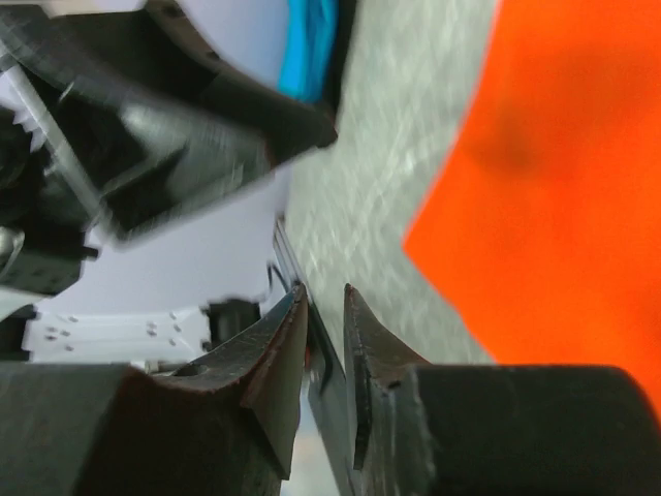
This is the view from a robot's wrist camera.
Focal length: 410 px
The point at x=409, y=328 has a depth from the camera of 344 mm.
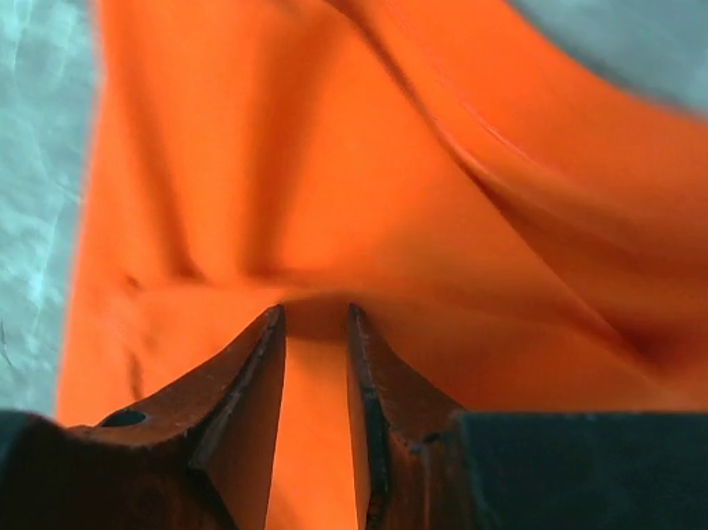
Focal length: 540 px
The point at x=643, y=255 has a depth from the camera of 122 mm.
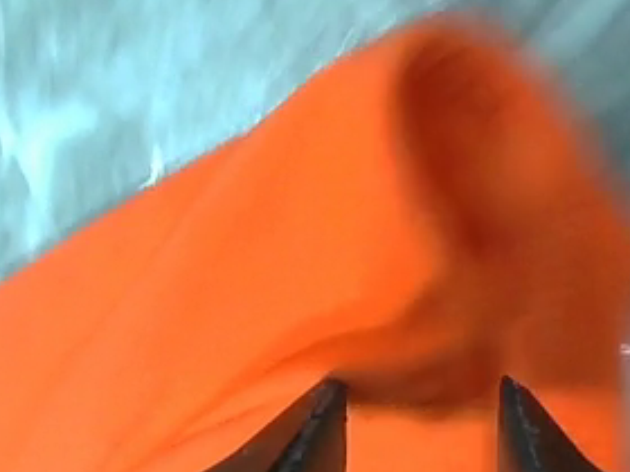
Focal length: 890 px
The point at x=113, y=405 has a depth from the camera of 199 mm.
